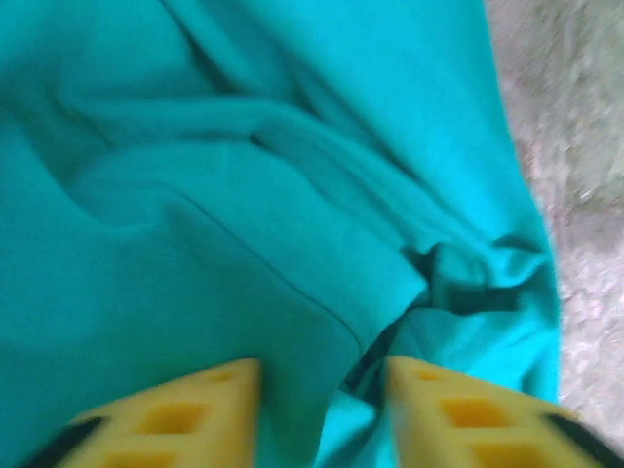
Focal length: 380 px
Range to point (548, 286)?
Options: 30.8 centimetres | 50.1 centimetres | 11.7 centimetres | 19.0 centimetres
11.7 centimetres
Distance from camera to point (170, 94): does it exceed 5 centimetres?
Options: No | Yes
Yes
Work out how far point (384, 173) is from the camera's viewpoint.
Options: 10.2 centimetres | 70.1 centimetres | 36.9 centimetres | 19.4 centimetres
10.2 centimetres
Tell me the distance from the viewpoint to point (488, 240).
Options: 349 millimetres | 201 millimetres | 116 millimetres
116 millimetres
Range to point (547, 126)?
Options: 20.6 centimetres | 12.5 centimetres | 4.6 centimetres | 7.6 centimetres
20.6 centimetres
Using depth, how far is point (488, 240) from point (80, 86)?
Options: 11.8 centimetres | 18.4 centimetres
11.8 centimetres
